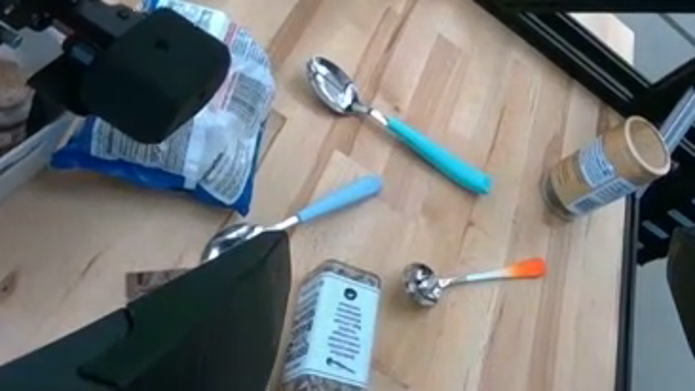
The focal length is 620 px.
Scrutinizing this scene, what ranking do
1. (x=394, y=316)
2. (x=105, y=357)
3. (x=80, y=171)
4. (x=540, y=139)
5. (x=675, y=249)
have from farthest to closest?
1. (x=540, y=139)
2. (x=394, y=316)
3. (x=80, y=171)
4. (x=675, y=249)
5. (x=105, y=357)

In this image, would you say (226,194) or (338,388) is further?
(226,194)

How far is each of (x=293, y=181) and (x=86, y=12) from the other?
0.714 feet

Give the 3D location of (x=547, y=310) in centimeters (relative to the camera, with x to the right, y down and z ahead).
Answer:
(17.6, 10.1, 53.2)

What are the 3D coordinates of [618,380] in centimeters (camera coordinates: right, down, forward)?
(24.3, 16.7, 53.9)

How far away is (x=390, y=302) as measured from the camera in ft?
1.517

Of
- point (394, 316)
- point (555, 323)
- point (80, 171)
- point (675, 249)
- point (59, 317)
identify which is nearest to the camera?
point (675, 249)

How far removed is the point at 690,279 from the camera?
0.096 metres

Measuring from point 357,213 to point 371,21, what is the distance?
200mm

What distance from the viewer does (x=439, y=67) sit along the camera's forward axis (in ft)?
1.943

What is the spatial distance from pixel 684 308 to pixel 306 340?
0.305 m

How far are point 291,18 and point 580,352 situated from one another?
38.5 cm

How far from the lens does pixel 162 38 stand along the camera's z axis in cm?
27.5

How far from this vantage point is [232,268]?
0.092 m

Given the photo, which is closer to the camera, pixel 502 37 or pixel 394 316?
pixel 394 316

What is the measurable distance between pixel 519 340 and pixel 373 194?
172 millimetres

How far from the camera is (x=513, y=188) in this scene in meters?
0.574

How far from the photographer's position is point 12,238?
367 mm

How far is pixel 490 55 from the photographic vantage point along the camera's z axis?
639mm

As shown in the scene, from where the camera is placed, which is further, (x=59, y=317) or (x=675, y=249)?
(x=59, y=317)

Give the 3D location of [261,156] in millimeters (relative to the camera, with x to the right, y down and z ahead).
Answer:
(-61, -29, 460)

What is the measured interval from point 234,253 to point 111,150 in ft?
1.022

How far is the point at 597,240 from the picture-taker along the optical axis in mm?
603
